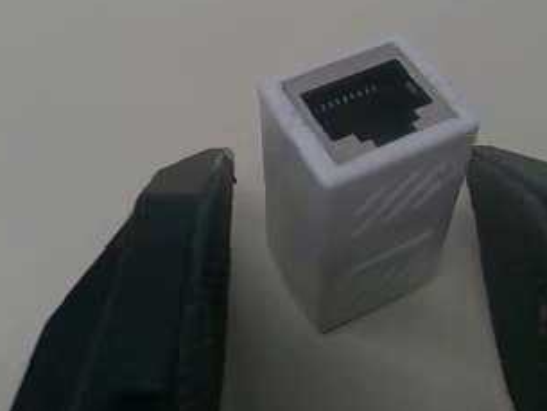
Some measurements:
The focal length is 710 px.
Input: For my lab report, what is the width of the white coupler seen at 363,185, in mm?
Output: I'd estimate 30 mm.
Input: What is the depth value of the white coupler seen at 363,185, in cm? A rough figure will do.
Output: 8 cm, roughly.
